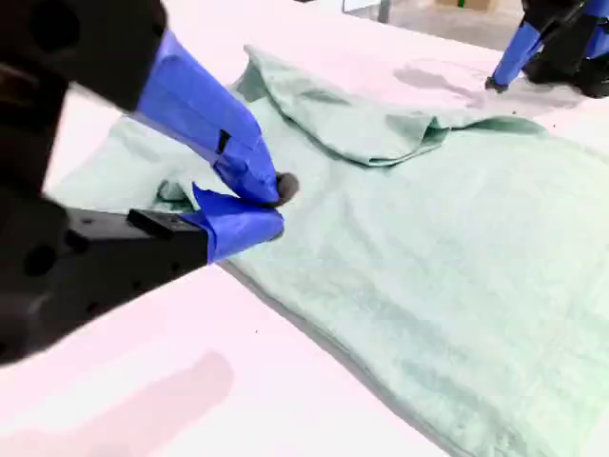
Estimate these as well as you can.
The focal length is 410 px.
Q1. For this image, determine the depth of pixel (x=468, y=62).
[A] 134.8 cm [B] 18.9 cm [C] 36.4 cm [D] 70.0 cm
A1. C

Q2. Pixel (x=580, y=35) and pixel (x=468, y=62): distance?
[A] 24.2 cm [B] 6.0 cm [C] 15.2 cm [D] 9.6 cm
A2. D

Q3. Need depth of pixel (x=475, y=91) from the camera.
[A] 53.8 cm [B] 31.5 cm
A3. B

